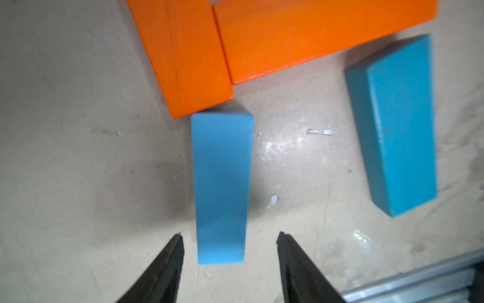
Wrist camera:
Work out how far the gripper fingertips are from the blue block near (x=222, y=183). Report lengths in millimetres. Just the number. 38
